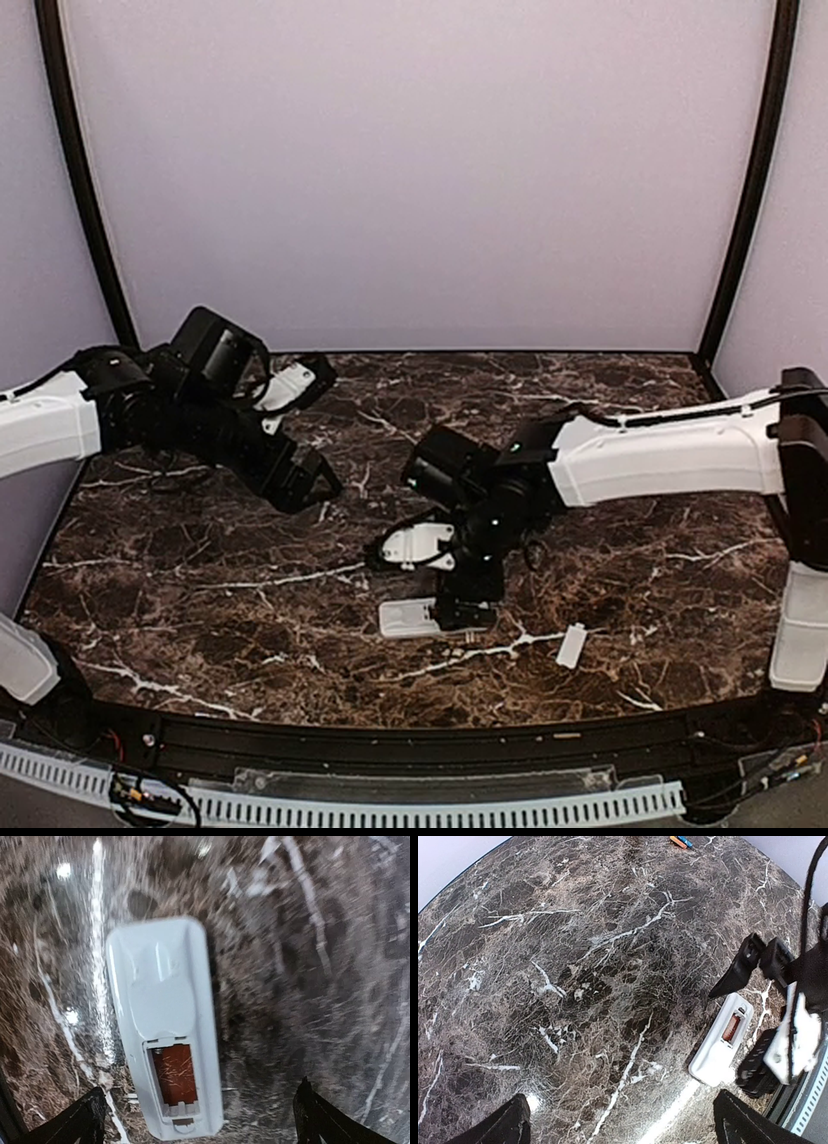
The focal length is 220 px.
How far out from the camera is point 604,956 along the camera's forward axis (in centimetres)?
29.9

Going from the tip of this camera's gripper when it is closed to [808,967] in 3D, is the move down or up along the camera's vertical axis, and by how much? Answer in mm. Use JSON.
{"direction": "up", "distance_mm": 74}

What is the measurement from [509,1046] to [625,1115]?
172 millimetres

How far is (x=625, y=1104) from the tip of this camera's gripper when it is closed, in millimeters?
177

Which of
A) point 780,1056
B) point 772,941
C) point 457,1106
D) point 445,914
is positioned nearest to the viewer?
point 780,1056

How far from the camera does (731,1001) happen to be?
10.84 inches

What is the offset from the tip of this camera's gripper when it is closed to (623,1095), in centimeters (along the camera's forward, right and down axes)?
(15.8, 0.5, 7.5)

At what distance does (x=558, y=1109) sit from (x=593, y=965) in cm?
19.2

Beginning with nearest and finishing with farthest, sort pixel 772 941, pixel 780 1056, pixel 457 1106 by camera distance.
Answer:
pixel 780 1056, pixel 772 941, pixel 457 1106

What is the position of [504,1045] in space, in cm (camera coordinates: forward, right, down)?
(25.5, -14.8, 7.1)

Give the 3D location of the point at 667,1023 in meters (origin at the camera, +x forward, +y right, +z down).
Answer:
(0.280, 0.064, 0.042)

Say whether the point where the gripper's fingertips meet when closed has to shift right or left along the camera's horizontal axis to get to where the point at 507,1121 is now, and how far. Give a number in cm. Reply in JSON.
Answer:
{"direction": "left", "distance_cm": 4.7}

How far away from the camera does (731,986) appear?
0.195 m

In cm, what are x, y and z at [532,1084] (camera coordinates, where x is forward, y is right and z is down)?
(24.5, -10.7, 11.6)

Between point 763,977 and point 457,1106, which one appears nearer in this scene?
point 457,1106

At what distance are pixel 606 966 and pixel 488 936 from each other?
19.4 centimetres

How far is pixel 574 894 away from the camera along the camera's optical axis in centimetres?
32.7

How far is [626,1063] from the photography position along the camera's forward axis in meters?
0.262

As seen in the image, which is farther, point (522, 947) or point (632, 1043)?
point (522, 947)

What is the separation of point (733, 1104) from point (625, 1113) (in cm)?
20.3

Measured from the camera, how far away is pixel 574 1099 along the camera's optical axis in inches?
9.63

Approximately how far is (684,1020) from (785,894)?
1.411 feet

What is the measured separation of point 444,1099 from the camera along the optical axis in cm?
22.2

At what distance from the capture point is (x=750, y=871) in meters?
0.391

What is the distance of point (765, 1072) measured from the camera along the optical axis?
13.6 cm

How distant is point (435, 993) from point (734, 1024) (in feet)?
1.465

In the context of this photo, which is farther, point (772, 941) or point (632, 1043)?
point (632, 1043)
